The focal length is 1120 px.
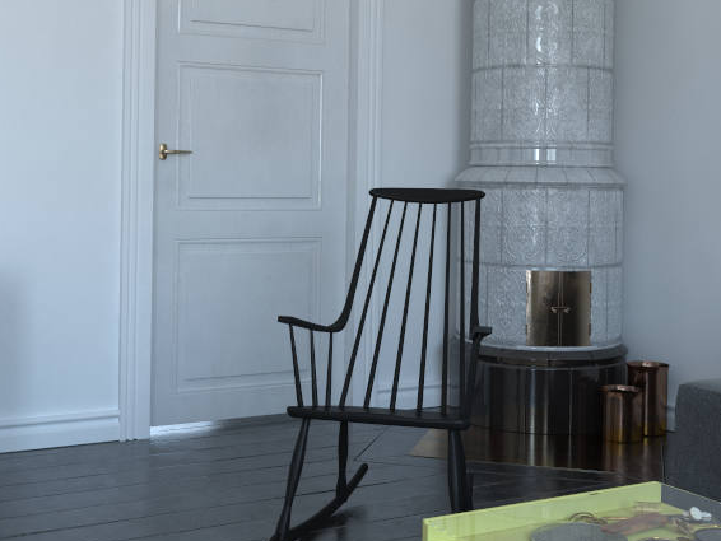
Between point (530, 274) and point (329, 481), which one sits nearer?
point (329, 481)

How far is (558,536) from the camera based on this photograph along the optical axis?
10.0 m

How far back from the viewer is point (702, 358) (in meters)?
4.63

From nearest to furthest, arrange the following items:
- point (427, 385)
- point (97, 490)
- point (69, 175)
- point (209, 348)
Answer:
point (97, 490)
point (69, 175)
point (209, 348)
point (427, 385)

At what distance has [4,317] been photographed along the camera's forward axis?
163 inches

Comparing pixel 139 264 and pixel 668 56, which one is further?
pixel 668 56

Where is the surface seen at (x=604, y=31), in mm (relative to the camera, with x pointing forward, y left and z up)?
(4690, -1026, 1008)

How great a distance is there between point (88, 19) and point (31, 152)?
21.8 inches

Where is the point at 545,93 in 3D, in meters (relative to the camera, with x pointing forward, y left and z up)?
(4.61, -0.76, 0.73)

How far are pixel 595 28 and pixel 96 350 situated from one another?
2.41m

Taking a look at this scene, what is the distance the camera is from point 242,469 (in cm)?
401

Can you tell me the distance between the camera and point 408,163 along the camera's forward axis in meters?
4.98

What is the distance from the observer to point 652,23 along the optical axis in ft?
15.6

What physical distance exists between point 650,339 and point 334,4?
197 centimetres

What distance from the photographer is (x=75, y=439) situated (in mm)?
4289

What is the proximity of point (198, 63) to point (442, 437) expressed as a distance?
1.80 meters

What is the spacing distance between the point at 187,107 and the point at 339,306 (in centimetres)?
110

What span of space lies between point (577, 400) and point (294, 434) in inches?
45.5

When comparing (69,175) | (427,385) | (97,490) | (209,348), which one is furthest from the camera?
(427,385)

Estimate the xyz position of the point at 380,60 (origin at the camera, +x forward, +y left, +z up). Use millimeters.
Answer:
(4831, -86, 915)

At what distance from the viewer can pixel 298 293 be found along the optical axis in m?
4.82

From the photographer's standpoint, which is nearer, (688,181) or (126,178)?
(126,178)

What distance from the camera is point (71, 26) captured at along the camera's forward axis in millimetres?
4155
